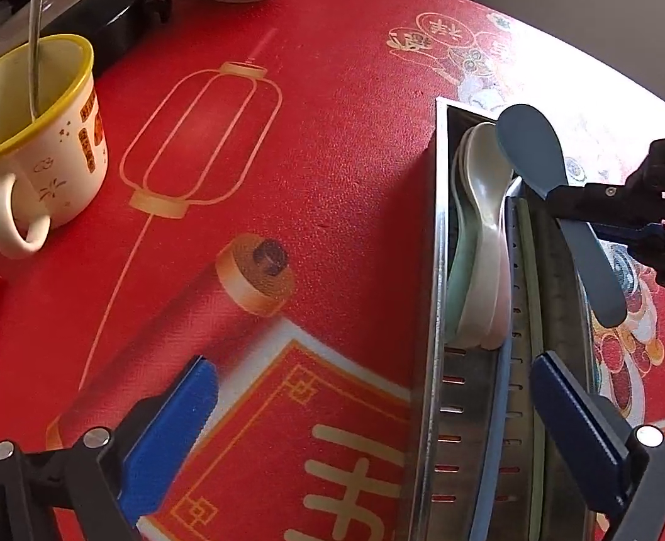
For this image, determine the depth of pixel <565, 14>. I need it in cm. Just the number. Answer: 88.6
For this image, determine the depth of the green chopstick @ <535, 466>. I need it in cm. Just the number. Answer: 17.1
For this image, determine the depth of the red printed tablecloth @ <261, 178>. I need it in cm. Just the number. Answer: 23.3
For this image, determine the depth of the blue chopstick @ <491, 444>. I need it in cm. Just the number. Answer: 17.6
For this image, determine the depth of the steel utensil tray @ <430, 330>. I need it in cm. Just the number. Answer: 16.0
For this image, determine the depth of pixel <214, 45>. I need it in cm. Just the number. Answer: 29.2
